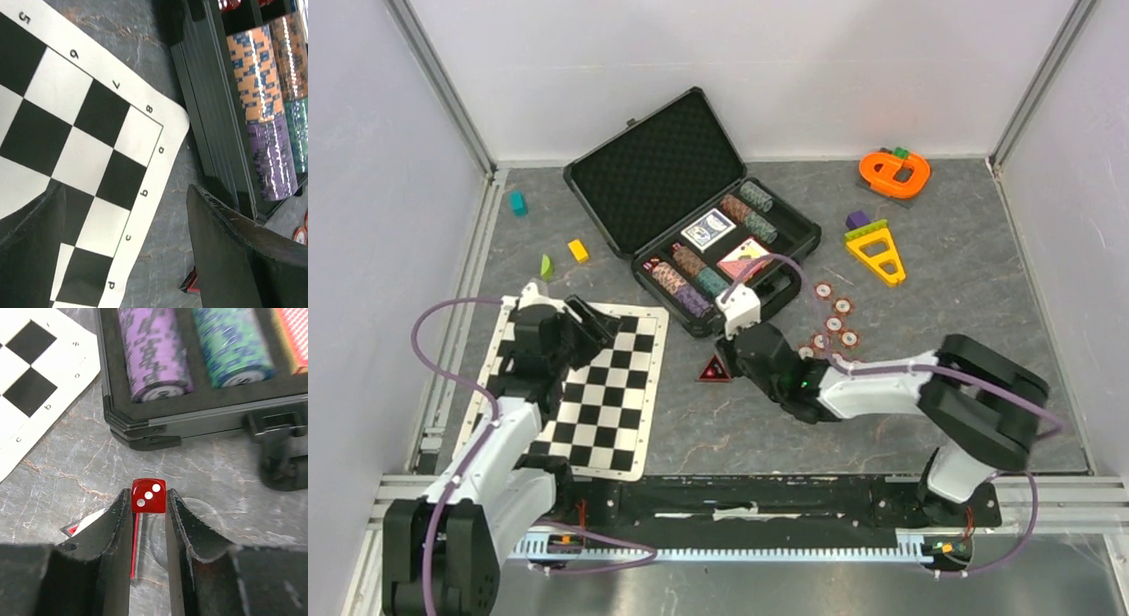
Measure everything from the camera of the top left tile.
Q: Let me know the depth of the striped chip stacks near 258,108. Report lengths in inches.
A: 9.3 in.
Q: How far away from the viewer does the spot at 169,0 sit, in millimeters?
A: 229 mm.
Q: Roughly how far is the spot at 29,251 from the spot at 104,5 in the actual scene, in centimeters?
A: 18.3 cm.
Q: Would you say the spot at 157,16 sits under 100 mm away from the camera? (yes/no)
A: No.
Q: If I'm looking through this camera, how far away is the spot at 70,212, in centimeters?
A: 20.6 cm.
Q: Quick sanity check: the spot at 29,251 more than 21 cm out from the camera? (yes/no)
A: No.
